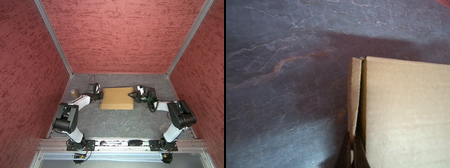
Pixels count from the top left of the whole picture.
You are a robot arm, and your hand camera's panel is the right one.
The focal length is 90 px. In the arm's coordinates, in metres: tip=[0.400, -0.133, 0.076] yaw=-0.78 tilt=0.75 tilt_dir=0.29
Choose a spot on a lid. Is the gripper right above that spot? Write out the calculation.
Lid: at (422, 108)
Where the gripper would land: (333, 124)
Error right in the image: about 0.079 m
Error up in the image: about 0.026 m
Image right, in the arm's axes = (cos(yaw), sin(yaw)) = (cos(-0.78), sin(-0.78)) = (0.711, -0.703)
Image up, in the arm's axes = (-sin(yaw), cos(yaw)) = (0.703, 0.711)
Move = error right * image right + error up * image up = 0.079 * (0.711, -0.703) + 0.026 * (0.703, 0.711) = (0.074, -0.037) m
Target = tip + move = (0.400, -0.133) + (0.074, -0.037) = (0.474, -0.170) m
Distance to move = sqrt(0.074^2 + (-0.037)^2) = 0.083 m
Lined up (within 0.02 m)? 0.083 >= 0.02, so no
